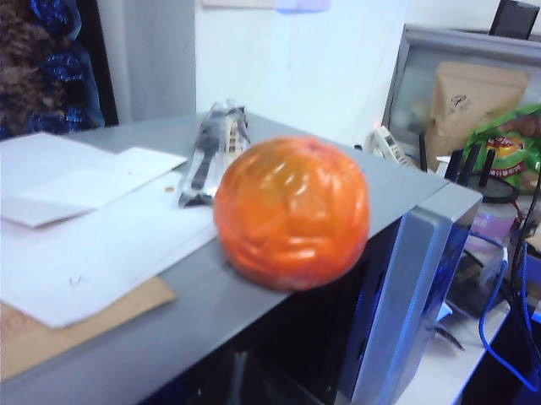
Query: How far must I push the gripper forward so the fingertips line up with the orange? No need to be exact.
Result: 7 cm.
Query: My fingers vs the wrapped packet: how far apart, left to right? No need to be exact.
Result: Left: 5 cm.
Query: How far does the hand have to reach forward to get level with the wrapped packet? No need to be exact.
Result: 25 cm.
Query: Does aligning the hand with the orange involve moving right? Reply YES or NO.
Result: YES.
